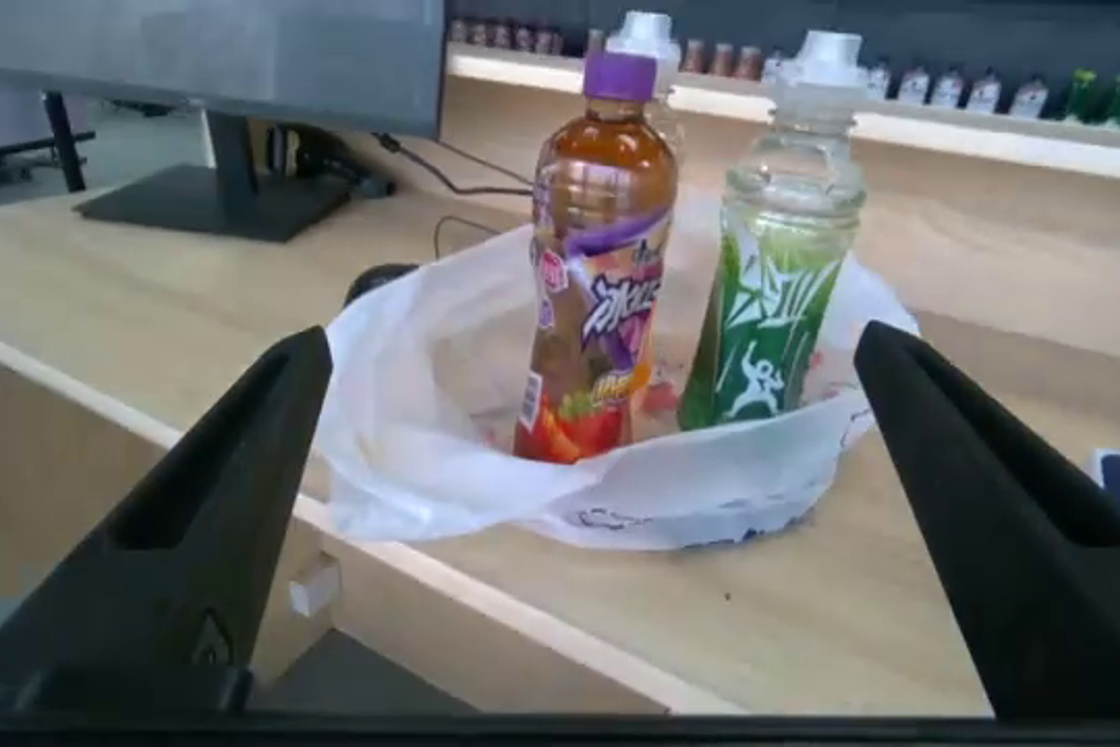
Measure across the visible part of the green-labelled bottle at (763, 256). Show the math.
Real size ~ 5.7 cm
Endpoints: (720, 248), (838, 271)
Size in pixels = sqrt((838 - 720)**2 + (271 - 248)**2) = 120 px
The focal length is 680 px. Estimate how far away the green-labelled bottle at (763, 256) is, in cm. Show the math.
Distance from the camera = focal length * real size / size in pixels = 680 * 5.7 / 120 = 32.3 cm
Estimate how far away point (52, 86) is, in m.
0.70
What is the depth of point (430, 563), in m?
0.32
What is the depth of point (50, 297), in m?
0.53
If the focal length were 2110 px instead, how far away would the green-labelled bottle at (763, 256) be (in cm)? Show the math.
Distance from the camera = focal length * real size / size in pixels = 2110 * 5.7 / 120 = 100.2 cm
